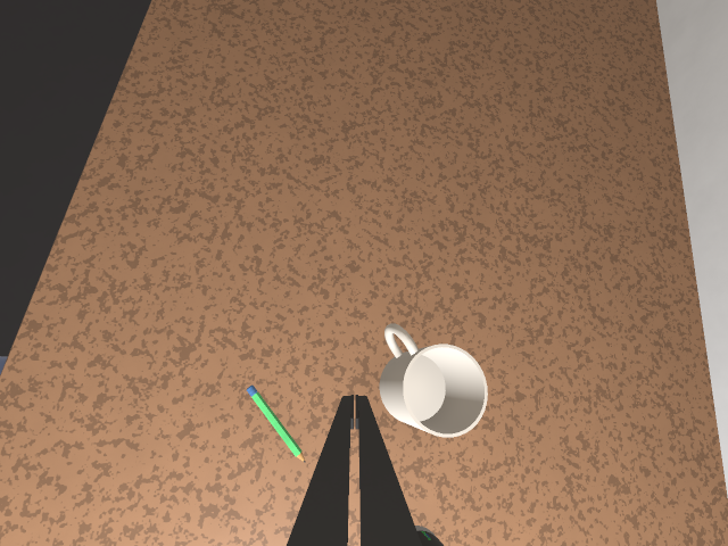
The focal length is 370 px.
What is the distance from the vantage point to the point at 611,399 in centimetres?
47.8

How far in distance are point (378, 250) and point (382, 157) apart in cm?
13.9

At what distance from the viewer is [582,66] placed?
0.636 metres

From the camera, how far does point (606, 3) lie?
0.693m

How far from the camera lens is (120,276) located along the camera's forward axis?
0.416 meters

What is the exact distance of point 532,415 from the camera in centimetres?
45.4

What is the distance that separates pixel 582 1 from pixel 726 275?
54.2 centimetres

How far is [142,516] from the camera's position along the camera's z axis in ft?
1.181

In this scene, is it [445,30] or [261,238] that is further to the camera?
[445,30]

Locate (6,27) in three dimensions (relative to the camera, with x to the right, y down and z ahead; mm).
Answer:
(-1282, -878, 1323)

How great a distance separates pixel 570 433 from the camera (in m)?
0.456

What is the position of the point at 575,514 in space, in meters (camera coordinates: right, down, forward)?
(0.246, 0.282, 0.431)

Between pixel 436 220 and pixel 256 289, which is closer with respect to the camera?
pixel 256 289

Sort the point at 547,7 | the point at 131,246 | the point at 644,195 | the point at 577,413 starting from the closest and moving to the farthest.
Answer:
the point at 131,246 < the point at 577,413 < the point at 644,195 < the point at 547,7

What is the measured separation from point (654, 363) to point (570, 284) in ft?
0.501

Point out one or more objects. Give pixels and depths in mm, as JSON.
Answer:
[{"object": "pencil", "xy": [275, 422], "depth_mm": 395}, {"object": "mug", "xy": [432, 386], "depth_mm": 439}]

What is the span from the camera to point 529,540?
415mm

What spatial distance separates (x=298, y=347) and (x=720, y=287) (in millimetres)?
667
